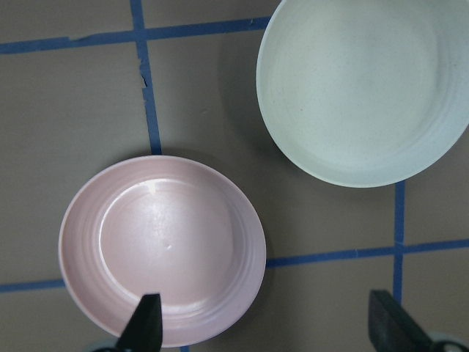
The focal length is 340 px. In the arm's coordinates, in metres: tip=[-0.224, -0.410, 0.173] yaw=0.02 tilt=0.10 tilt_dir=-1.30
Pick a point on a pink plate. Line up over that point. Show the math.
Pink plate: pixel (160, 224)
Spot straight below the gripper: (246, 201)
Error right in the image ≈ -0.088 m
Error up in the image ≈ -0.028 m
Image right, in the arm's axes = (cos(yaw), sin(yaw)) = (cos(0.02), sin(0.02)) = (1.000, 0.020)
Image up, in the arm's axes = (-sin(yaw), cos(yaw)) = (-0.020, 1.000)
Move = error right * image right + error up * image up = -0.088 * (1.000, 0.020) + (-0.028) * (-0.020, 1.000) = (-0.087, -0.030) m
Target = tip + move = (-0.224, -0.410) + (-0.087, -0.030) = (-0.311, -0.440) m
Length of the move = sqrt((-0.087)^2 + (-0.030)^2) = 0.092 m
Lined up to begin with (within 0.02 m)? 0.092 >= 0.02, so no
